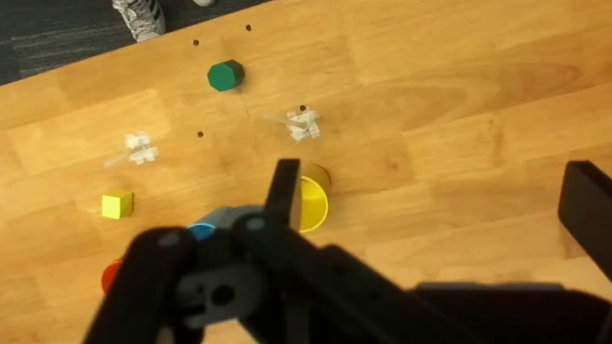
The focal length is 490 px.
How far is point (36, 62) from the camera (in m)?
1.54
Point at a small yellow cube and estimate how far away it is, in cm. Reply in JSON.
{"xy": [117, 205], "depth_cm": 72.3}
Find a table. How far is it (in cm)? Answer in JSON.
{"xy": [508, 44], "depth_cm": 61.5}
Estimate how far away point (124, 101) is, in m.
0.71
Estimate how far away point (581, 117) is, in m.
0.62
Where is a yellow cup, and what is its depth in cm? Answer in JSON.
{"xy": [313, 203], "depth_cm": 66.6}
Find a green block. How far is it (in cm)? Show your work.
Position in the image: (225, 76)
Edges: (208, 80), (243, 72)
Apparent size = √((243 − 208)² + (80 − 72)²) = 36 px
Actual size ≈ 4.7 cm
Distance = focal length × actual size ÷ apparent size = 490 × 4.7 ÷ 36 = 64.0 cm
